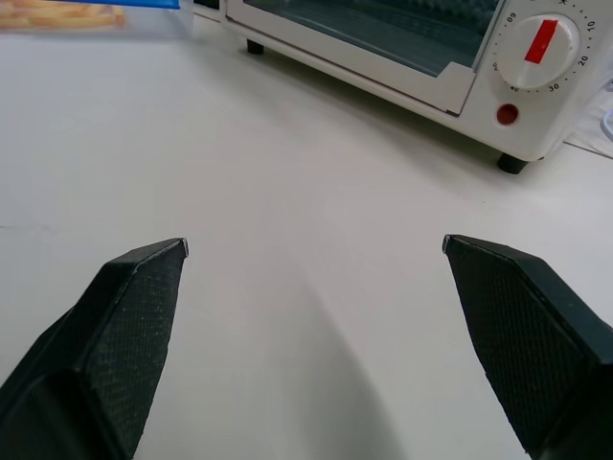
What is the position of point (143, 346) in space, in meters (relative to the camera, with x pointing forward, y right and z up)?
(0.073, -0.031, -0.023)

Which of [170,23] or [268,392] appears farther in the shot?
[170,23]

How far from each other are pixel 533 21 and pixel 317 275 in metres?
0.20

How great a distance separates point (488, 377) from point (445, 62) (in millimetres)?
254

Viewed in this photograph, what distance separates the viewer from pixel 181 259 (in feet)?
0.32

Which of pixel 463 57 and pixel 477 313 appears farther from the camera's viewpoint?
pixel 463 57

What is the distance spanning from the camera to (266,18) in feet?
1.10

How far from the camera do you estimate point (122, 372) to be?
0.213ft

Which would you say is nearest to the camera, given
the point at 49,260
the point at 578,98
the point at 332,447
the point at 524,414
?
the point at 524,414

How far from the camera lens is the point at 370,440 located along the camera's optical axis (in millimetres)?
115

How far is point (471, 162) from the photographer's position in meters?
0.28

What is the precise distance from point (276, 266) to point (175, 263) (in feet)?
0.26

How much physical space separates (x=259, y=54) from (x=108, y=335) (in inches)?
16.25

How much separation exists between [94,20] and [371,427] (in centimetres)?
43.0

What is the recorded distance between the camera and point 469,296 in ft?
0.29

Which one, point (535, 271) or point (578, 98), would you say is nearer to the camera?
point (535, 271)

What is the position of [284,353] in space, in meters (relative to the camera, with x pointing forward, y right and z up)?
(0.137, -0.006, -0.045)

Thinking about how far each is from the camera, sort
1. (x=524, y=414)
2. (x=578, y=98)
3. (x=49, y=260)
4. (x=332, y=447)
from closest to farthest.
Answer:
(x=524, y=414)
(x=332, y=447)
(x=49, y=260)
(x=578, y=98)

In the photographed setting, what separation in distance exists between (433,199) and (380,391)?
0.450 feet

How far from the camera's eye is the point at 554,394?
62 millimetres

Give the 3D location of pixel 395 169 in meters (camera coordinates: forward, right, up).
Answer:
(0.255, 0.063, 0.040)

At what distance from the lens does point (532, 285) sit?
68 mm

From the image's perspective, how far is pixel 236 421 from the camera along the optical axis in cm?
11.4
